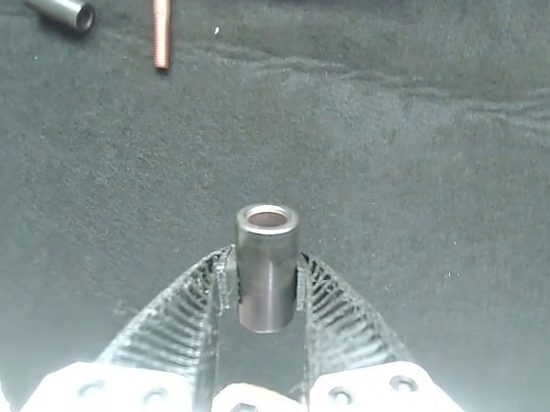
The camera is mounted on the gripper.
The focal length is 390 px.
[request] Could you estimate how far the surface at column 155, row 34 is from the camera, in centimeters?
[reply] 23.9 centimeters.
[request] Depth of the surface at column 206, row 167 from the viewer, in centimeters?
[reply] The camera is 24.6 centimeters from the surface at column 206, row 167.
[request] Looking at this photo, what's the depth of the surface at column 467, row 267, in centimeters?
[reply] Its depth is about 23.7 centimeters.
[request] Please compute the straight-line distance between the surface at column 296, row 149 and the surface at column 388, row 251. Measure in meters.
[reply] They're about 0.084 meters apart.
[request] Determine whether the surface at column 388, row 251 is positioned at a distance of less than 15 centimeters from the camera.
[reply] no
